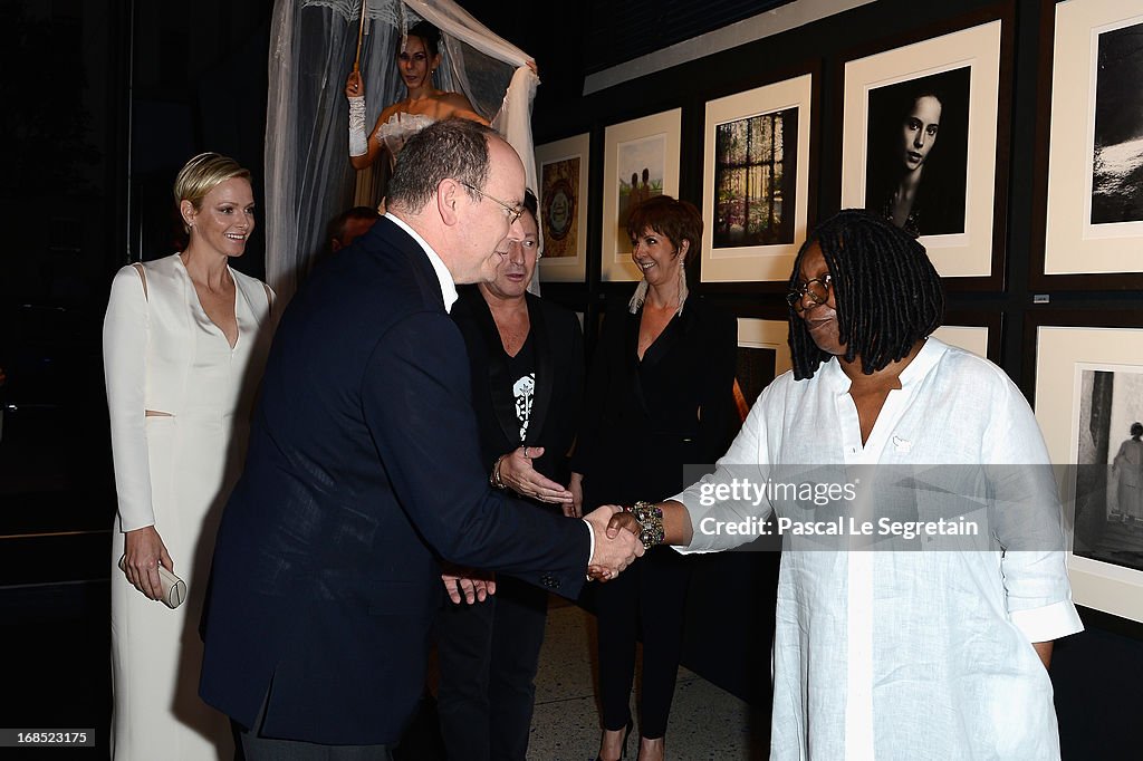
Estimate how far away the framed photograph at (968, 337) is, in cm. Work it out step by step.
Opposite edges: (937, 330), (1000, 354)
Actual size ≈ 21.0 cm
Apparent size = √((1000 - 937)² + (354 - 330)²) = 67 px
Focal length ≈ 960 px
Distance = focal length × actual size / apparent size = 960 × 21.0 / 67 = 300.9 cm
